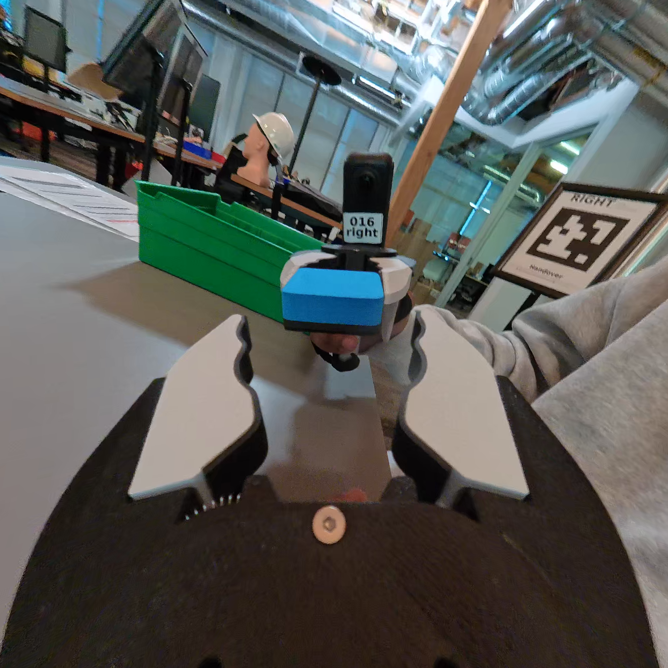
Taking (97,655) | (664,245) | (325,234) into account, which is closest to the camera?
(97,655)

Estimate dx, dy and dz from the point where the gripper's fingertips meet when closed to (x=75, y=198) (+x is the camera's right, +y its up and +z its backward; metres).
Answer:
(-0.458, 0.232, -0.354)

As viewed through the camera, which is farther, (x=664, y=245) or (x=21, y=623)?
(x=664, y=245)

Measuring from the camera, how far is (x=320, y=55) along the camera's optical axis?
4.31m

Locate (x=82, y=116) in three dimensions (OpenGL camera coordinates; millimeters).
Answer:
(-1614, 1400, -1802)

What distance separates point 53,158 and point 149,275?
15.952 feet

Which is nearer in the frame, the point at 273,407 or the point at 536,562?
the point at 536,562

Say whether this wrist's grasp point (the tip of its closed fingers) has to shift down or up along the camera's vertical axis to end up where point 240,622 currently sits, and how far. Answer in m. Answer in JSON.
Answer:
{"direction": "down", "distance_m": 0.050}

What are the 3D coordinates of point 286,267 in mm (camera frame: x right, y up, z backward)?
(-32, 45, -189)

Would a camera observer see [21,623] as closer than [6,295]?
Yes

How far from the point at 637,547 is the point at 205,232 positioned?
48.5 cm

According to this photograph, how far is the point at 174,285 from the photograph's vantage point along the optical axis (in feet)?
1.22

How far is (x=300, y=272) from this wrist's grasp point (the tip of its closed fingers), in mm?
32

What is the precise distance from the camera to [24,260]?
289 mm

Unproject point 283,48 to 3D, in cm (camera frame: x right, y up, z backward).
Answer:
(-90.6, 507.3, -498.1)

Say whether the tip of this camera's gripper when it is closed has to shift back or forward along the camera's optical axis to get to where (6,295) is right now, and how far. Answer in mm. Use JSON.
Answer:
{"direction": "forward", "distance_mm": 94}

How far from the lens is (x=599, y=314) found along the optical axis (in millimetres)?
307

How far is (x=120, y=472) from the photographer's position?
0.204ft

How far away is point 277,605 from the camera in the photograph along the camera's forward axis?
0.135 feet

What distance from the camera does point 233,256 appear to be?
367 millimetres

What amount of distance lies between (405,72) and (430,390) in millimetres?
5235

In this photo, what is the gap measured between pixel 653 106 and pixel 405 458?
3687 millimetres

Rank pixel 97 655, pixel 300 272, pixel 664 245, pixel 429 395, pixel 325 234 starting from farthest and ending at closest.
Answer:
pixel 664 245 > pixel 325 234 > pixel 300 272 > pixel 429 395 > pixel 97 655

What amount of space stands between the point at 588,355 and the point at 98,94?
303.4 cm

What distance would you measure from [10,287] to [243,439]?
32.5cm

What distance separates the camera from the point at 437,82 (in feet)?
11.12

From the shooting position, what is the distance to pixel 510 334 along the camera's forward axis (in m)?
0.39
